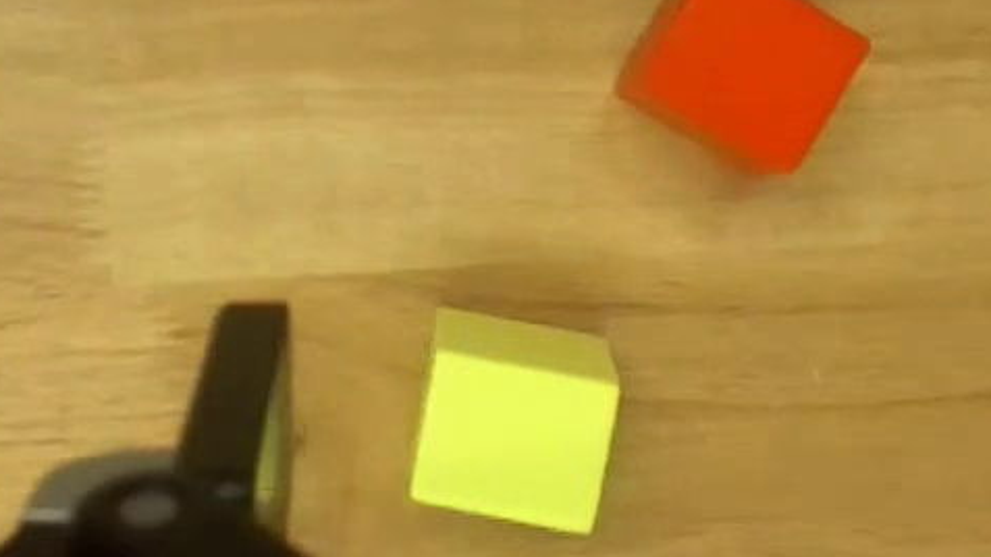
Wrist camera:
### How wide is the yellow cube at (x=516, y=435) from the gripper's point of view?
A) 0.058 m B) 0.035 m
B) 0.035 m

### How distant is the yellow cube at (x=516, y=435) from the red cube at (x=751, y=65)?
A) 0.115 m B) 0.078 m C) 0.170 m D) 0.053 m
B) 0.078 m

### What distance separates the yellow cube at (x=516, y=435) from the camera?
A) 0.578 m B) 0.273 m
B) 0.273 m

